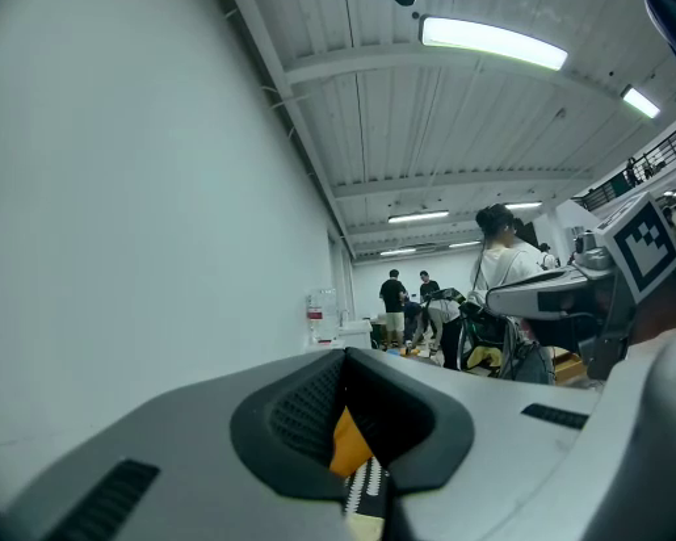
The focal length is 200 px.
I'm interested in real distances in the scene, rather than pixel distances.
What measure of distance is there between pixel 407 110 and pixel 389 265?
4370 mm

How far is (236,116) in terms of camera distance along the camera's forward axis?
0.928 meters

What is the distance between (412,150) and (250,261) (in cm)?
279.5

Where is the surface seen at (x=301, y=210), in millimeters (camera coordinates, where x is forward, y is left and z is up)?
(2243, 438, 702)

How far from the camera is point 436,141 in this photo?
7.614 feet

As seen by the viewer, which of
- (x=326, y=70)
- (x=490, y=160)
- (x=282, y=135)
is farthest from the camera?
(x=490, y=160)

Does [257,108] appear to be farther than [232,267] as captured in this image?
Yes

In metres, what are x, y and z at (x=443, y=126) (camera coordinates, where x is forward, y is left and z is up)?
(2.039, -1.403, 1.900)

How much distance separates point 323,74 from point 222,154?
3.641 ft

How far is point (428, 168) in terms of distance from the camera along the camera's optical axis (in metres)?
3.024

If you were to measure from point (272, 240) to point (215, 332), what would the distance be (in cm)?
80.8

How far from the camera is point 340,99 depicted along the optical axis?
1616 mm

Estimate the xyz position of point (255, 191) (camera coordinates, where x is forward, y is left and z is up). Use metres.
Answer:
(1.184, 0.548, 0.514)

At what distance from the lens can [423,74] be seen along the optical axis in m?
1.300

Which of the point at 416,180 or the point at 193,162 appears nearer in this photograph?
the point at 193,162

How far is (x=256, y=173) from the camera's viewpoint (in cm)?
120.3

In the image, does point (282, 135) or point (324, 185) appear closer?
point (282, 135)

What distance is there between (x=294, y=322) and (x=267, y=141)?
153.1 cm

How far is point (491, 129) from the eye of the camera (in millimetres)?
1979

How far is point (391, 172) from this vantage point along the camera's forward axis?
10.242 feet

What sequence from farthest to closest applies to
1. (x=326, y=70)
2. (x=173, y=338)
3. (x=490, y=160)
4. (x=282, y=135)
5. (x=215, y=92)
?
(x=490, y=160) → (x=282, y=135) → (x=326, y=70) → (x=215, y=92) → (x=173, y=338)

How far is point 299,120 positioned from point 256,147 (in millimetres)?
746

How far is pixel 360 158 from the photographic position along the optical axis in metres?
2.674
